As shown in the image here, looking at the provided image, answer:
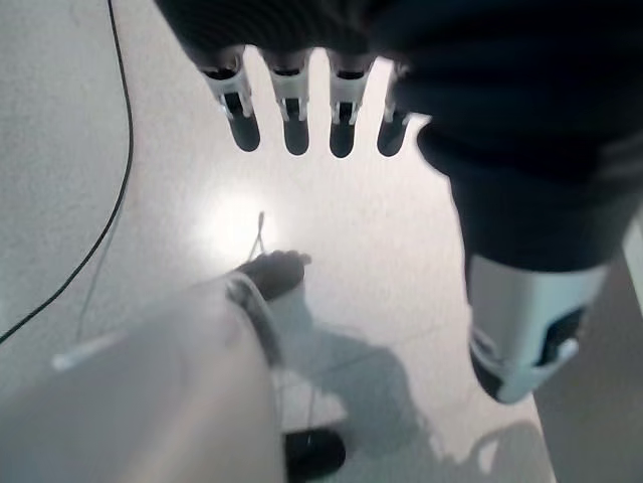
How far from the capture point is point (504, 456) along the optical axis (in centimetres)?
57.7

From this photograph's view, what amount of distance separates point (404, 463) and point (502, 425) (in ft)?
0.66

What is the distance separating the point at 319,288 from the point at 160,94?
1.342ft

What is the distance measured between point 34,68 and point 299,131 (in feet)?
1.86

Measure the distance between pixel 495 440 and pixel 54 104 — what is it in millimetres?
924

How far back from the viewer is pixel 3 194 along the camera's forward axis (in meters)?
0.45

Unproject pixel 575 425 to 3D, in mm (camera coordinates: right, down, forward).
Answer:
(465, 311, 591)

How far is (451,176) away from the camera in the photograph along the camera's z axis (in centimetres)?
6.8

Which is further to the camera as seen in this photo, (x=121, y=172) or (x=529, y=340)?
(x=121, y=172)

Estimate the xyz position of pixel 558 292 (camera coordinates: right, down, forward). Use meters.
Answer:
(0.050, 0.007, 0.069)

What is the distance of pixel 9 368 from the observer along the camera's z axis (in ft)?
1.40

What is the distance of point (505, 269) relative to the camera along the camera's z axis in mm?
71

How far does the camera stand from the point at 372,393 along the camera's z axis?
0.54 metres

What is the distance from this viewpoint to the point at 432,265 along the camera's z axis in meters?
0.58

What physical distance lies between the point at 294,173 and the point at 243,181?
0.09m

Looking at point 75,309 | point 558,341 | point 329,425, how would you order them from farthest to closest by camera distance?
point 329,425 > point 75,309 > point 558,341

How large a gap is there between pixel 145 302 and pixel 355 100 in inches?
17.31

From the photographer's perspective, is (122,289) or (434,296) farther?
(434,296)

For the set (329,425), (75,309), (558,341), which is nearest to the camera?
(558,341)

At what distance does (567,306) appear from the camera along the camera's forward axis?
0.232 feet

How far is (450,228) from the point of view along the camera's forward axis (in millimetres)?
597

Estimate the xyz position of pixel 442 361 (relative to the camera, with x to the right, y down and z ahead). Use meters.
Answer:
(0.207, 0.184, 0.570)
